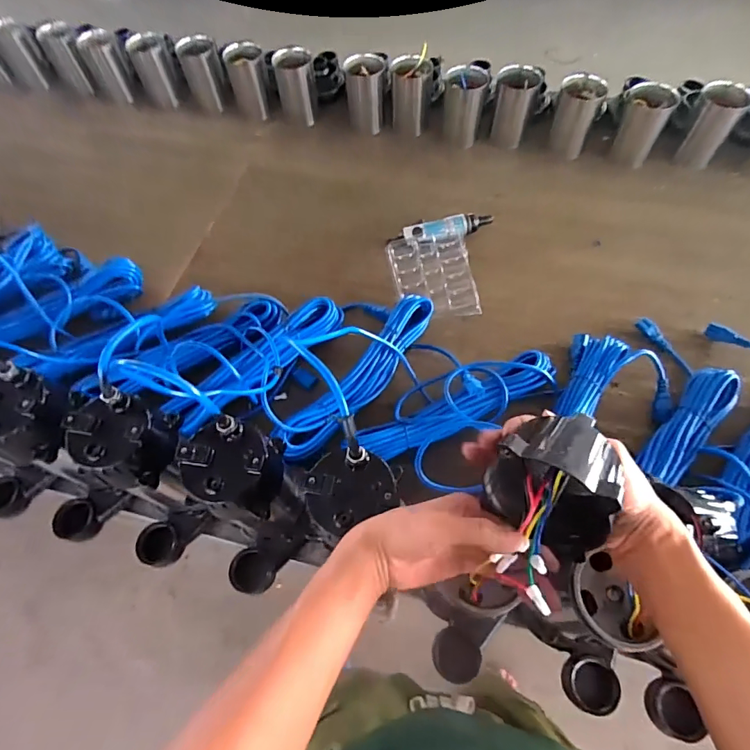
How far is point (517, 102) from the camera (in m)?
0.947
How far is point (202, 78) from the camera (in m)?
1.064
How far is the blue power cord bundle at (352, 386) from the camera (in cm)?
70.3
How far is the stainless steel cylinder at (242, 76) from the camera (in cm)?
109.2
